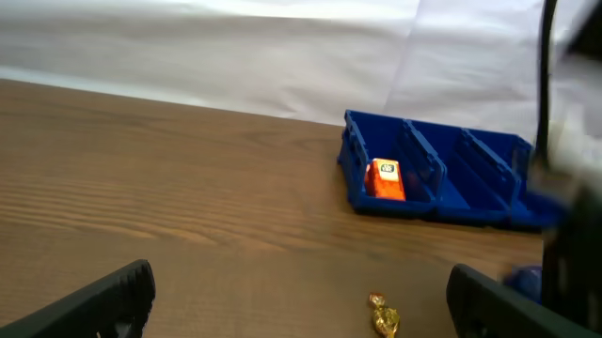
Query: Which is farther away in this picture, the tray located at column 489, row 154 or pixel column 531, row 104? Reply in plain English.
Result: That would be pixel column 531, row 104.
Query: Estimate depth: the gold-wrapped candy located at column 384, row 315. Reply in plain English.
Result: That's 26.2 cm.
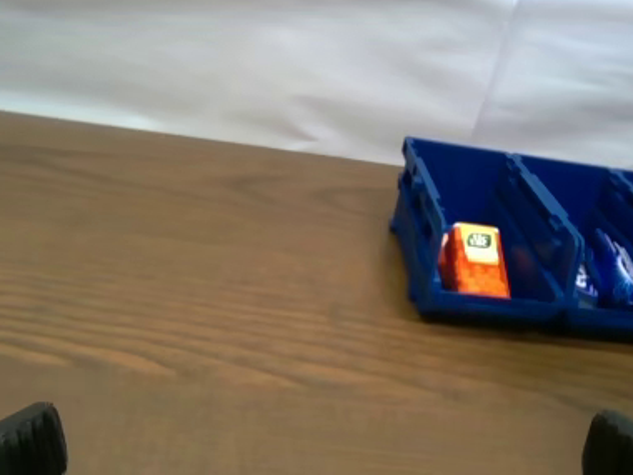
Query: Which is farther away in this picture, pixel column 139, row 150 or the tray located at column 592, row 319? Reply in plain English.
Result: That would be pixel column 139, row 150.
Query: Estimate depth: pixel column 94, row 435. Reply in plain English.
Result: That's 27.4 cm.
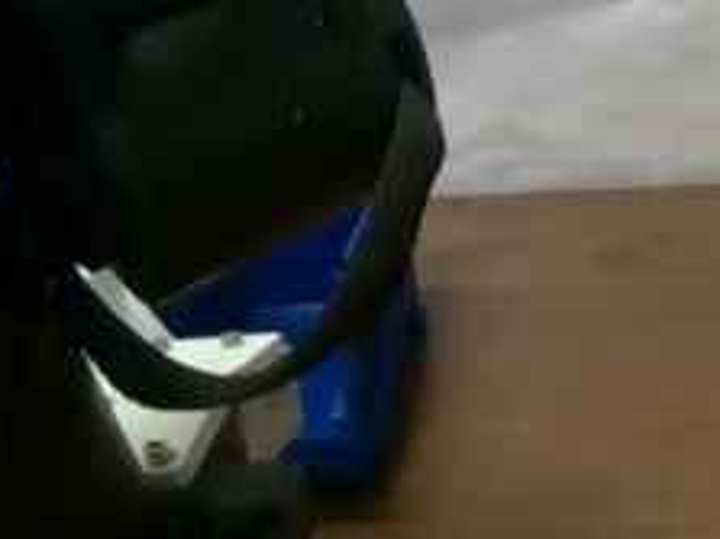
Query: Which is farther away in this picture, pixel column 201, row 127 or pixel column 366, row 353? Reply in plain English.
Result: That would be pixel column 366, row 353.
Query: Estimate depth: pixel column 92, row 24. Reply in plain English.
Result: That's 16.0 cm.
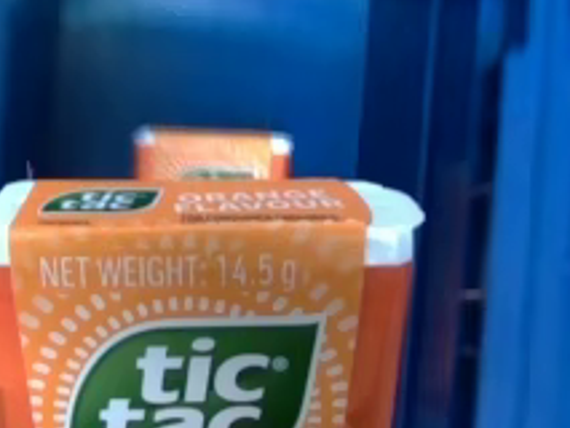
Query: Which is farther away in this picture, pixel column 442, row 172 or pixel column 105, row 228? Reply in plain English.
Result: That would be pixel column 442, row 172.
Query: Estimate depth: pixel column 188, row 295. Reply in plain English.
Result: That's 7.3 cm.
